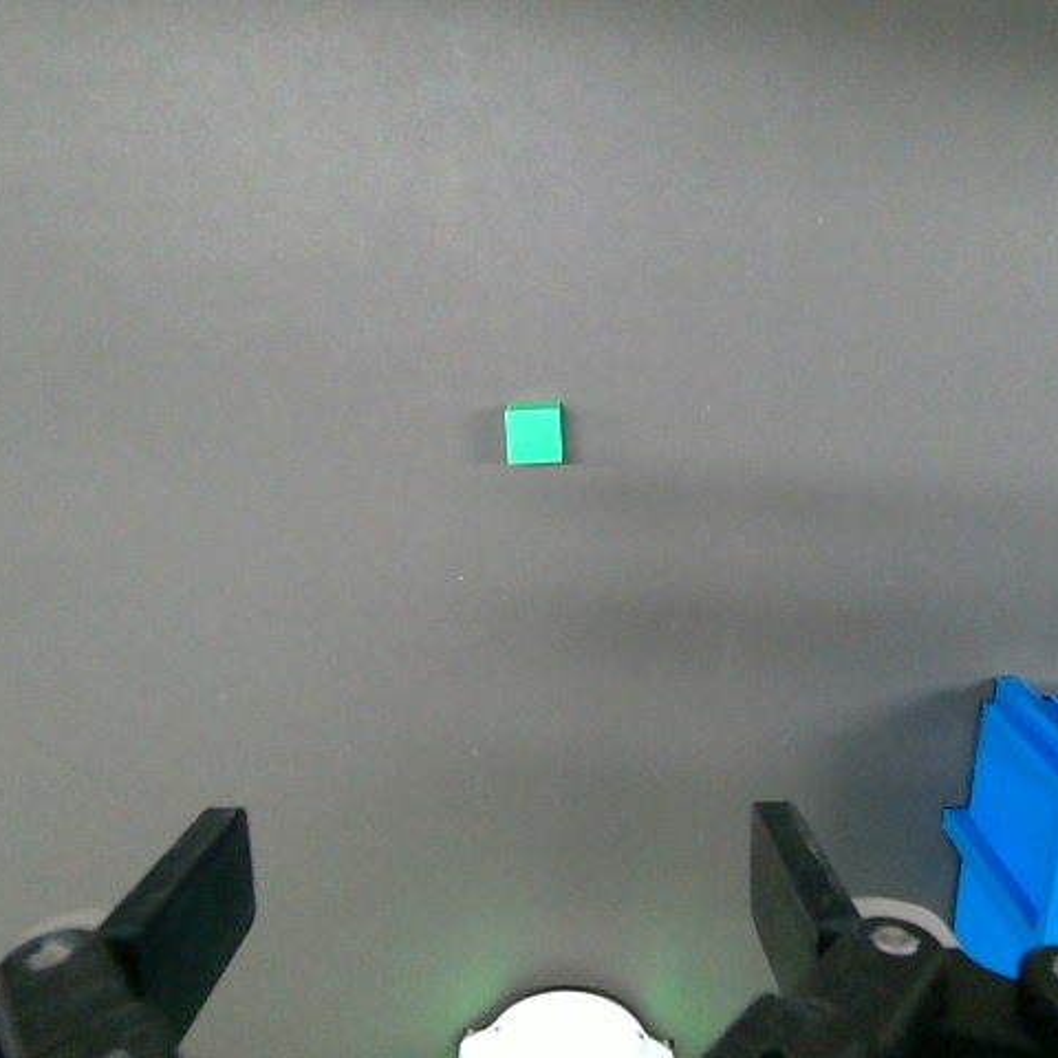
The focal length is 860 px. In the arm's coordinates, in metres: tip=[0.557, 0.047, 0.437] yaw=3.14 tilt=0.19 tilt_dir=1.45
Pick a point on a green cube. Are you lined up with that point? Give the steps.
Green cube: at (534, 424)
Where the gripper would land: (555, 459)
Gap right in the picture ≈ -0.014 m
Gap up in the picture ≈ 0.023 m
Picture right, in the arm's axes = (cos(yaw), sin(yaw)) = (cos(3.14), sin(3.14)) = (-1.000, 0.002)
Picture up, in the arm's axes = (-sin(yaw), cos(yaw)) = (-0.002, -1.000)
Move = gap right × picture right + gap up × picture up = -0.014 × (-1.000, 0.002) + 0.023 × (-0.002, -1.000) = (0.014, -0.023) m
New position = tip + move = (0.557, 0.047) + (0.014, -0.023) = (0.571, 0.024) m
Length of the move = √(0.014² + (-0.023)²) = 0.027 m
Lined up (within 0.02 m)? 0.027 ≥ 0.02, so no
